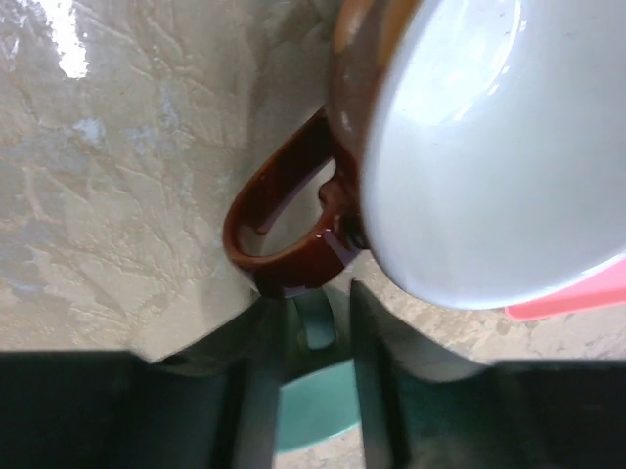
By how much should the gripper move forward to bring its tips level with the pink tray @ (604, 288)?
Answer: Roughly 79 mm ahead of the tips.
